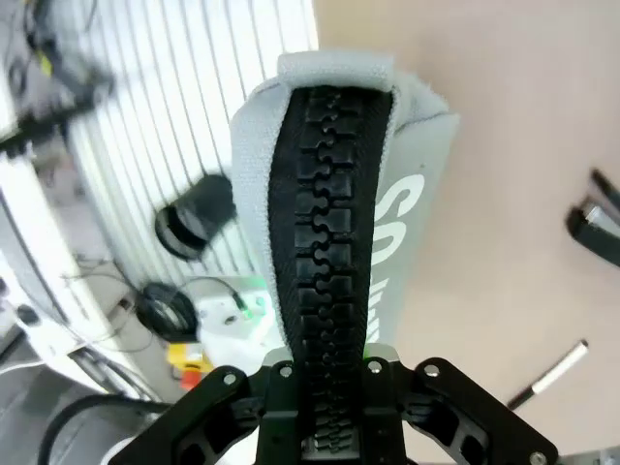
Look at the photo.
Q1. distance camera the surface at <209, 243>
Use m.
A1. The distance between the lens and the surface at <209, 243> is 0.439 meters.

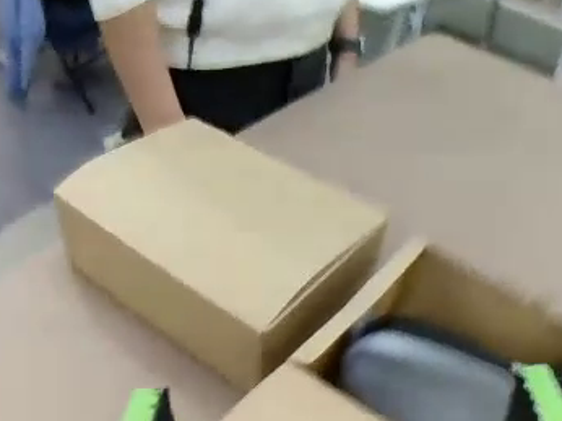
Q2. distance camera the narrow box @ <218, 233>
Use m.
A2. The distance between the lens and the narrow box @ <218, 233> is 0.466 meters.

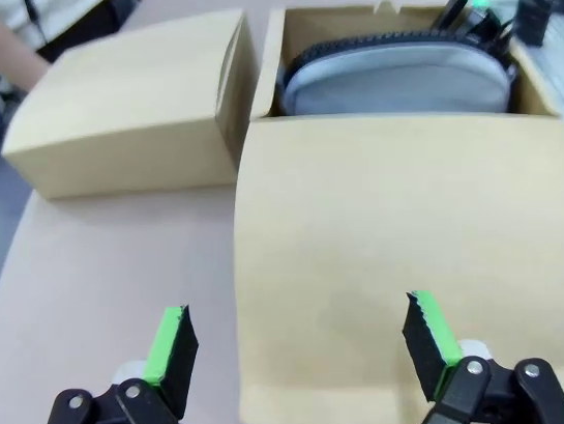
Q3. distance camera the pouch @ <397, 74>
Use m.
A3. The distance between the lens and the pouch @ <397, 74> is 0.291 meters.

